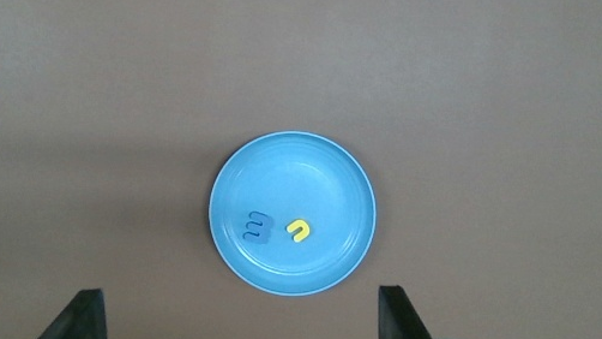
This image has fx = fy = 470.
Query: Is the blue plate at (x=331, y=184) left or right of the robot hand?
Result: right
Query: What is the distance that the fingertips are from the blue letter at (x=258, y=227) (centimeters)?
Result: 40.6
